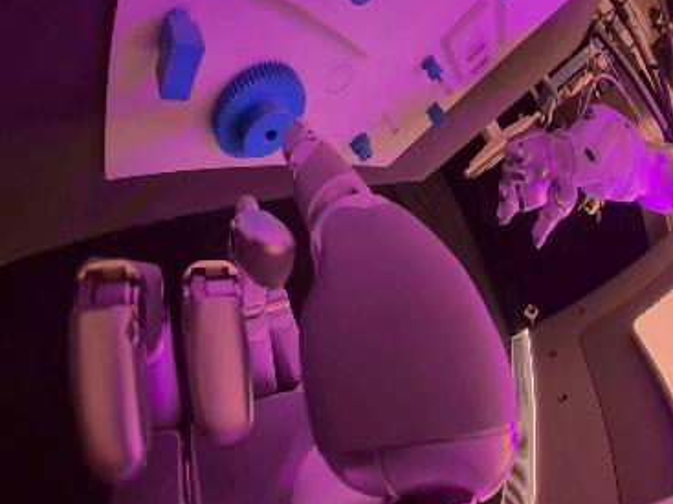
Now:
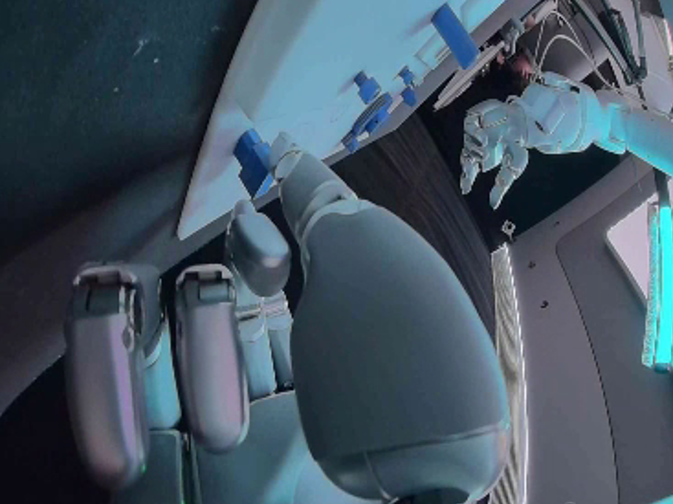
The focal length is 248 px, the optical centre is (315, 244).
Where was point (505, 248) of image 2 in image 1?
[526, 334]
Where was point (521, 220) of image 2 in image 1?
[545, 305]
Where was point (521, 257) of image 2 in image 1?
[542, 345]
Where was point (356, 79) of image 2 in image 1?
out of view
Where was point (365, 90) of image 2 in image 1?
out of view
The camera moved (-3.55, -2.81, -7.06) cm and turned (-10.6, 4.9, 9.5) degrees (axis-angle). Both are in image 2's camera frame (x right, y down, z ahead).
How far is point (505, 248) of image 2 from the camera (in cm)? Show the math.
Match in image 1: (526, 334)
Lens distortion: too large to triangulate
Depth ≈ 246.9 cm
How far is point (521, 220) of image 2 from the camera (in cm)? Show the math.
Match in image 1: (545, 305)
Lens distortion: too large to triangulate
Depth ≈ 236.0 cm
